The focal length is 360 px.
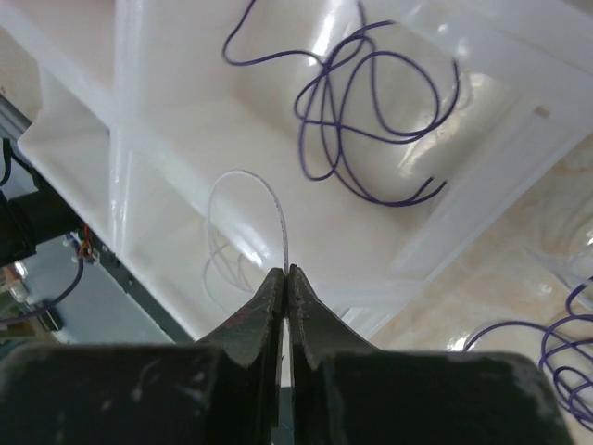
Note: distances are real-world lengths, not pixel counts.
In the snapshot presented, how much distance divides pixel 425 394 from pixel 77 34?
0.28 metres

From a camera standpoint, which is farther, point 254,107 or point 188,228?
point 188,228

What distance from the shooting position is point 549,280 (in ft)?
0.58

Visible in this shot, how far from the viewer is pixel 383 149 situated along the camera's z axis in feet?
0.65

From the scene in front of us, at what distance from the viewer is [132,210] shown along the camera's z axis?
0.793ft

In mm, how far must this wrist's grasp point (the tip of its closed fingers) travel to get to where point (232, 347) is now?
77

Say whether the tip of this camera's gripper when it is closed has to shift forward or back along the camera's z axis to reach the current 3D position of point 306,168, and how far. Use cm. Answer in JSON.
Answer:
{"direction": "forward", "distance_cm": 6.9}

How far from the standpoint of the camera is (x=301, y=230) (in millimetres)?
179

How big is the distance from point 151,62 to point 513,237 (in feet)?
0.66

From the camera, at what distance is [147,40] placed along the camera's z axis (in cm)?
16.8

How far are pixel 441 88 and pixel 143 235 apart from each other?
0.22m

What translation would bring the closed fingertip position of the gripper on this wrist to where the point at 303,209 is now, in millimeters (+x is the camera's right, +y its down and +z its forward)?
(7, -29, 41)

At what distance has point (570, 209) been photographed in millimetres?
161

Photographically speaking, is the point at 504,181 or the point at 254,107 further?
the point at 254,107

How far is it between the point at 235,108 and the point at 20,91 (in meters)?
0.39

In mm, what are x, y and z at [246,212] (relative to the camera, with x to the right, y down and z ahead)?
(-24, -6, 173)

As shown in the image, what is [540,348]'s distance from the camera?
0.19m

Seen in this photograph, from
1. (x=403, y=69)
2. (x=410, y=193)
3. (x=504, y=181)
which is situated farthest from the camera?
(x=410, y=193)

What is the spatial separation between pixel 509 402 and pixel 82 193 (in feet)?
1.06

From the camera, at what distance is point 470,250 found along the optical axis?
0.641ft

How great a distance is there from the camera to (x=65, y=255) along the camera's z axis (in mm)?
587

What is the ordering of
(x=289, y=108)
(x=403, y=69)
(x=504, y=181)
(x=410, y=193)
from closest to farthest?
(x=504, y=181) → (x=403, y=69) → (x=410, y=193) → (x=289, y=108)

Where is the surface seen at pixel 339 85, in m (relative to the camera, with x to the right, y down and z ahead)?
(0.023, -0.076, 0.197)

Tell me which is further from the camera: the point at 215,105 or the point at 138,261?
the point at 138,261

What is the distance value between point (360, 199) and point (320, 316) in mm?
132

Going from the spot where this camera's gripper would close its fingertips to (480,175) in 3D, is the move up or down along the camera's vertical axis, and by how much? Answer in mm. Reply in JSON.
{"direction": "up", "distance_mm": 39}

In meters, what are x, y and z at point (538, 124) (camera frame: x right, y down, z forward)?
(0.079, -0.033, 0.118)
